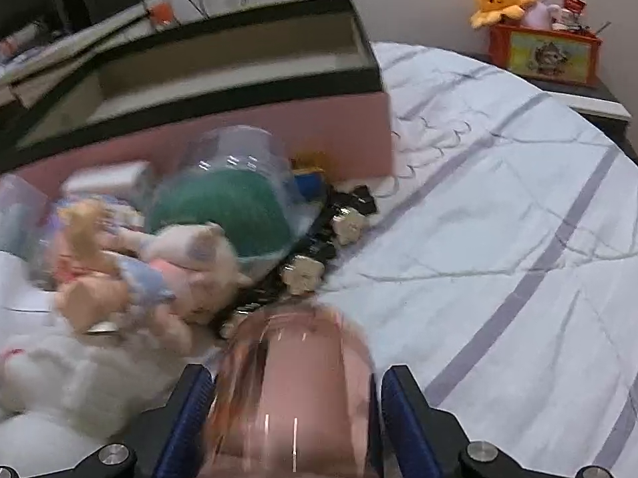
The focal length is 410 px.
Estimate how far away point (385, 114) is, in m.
0.180
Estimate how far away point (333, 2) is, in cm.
32.6
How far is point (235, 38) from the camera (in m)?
0.354
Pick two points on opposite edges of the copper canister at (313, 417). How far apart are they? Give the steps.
Real span ~ 4.1 cm
Edge pixels: (211, 405), (378, 426)
Span in the image = sqrt((378 - 211)**2 + (426 - 405)**2) = 168 px
